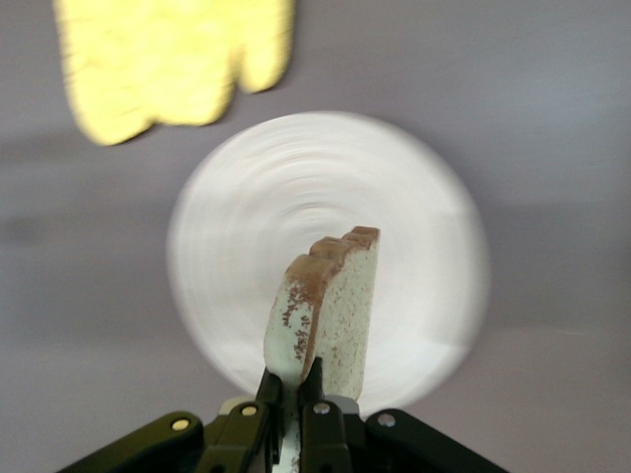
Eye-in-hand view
toast in view: Yes
distance from camera to the plate at (419,225): 36.3 cm
